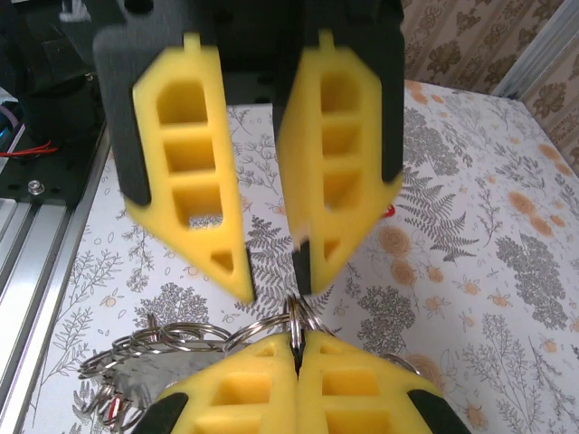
Question: Compute the norm of the vector from the spot at (349, 277) to the spot at (234, 292). Report lengths in cm. Digits only.
Answer: 28.7

Question: Where along the depth axis is the spot at (349, 277), counting from the camera (cm)? Digits only.
Answer: 36.2

Question: The spot at (259, 295) vs the spot at (234, 292), which is nearer the lens?
Answer: spot at (234, 292)

Question: Of the spot at (365, 240) and the spot at (306, 131), which lies nearer to the camera?
Answer: spot at (306, 131)

